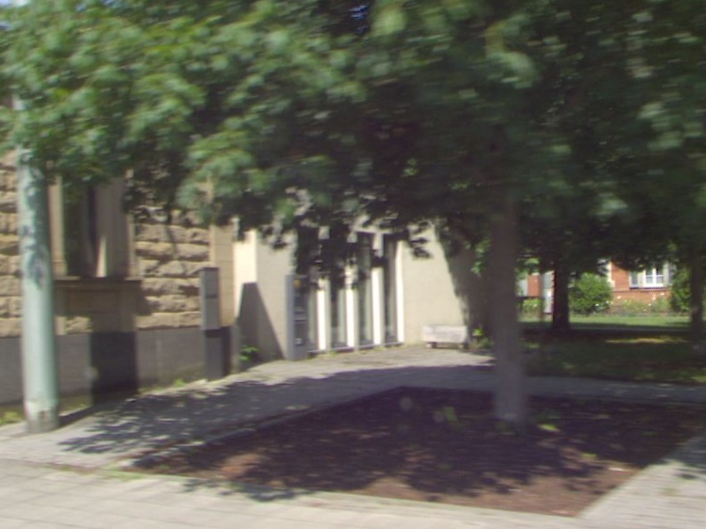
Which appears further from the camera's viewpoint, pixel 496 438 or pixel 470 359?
pixel 470 359

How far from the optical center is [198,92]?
20.3 feet

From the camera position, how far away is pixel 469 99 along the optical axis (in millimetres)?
5545

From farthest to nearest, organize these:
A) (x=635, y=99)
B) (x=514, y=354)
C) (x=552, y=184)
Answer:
1. (x=514, y=354)
2. (x=552, y=184)
3. (x=635, y=99)

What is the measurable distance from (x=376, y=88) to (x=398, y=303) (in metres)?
15.0

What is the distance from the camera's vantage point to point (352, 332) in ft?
61.0

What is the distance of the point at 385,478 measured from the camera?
23.2 feet

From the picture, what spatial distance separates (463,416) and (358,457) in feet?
8.01

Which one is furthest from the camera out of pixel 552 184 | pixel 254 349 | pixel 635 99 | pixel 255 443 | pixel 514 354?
pixel 254 349

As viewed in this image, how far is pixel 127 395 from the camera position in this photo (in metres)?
12.3

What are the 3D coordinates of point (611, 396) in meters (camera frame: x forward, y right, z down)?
(11.51, 3.26, 1.60)

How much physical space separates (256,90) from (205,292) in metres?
7.84

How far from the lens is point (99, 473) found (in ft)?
26.0

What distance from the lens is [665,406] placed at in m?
10.6

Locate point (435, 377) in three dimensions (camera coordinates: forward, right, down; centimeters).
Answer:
(1362, 123, 163)

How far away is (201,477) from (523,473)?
8.72ft

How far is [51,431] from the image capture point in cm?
1004

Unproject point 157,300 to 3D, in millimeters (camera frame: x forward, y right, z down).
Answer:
(12843, -2679, 486)

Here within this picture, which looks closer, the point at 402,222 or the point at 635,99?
the point at 635,99

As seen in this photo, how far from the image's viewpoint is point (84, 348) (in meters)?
11.7

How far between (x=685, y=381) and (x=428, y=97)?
30.9 ft

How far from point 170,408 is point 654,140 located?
724cm

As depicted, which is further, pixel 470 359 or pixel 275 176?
pixel 470 359
